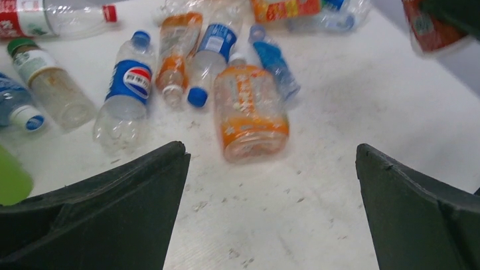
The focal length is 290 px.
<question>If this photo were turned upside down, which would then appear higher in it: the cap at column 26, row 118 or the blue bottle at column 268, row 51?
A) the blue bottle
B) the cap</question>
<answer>B) the cap</answer>
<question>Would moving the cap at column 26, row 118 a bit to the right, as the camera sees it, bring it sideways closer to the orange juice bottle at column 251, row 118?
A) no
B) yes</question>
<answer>B) yes</answer>
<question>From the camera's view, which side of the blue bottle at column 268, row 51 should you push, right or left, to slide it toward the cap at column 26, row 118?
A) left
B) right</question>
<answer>B) right</answer>
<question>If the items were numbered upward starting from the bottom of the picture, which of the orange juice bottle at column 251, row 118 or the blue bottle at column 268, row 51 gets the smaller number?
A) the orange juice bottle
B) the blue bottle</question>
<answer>A) the orange juice bottle</answer>
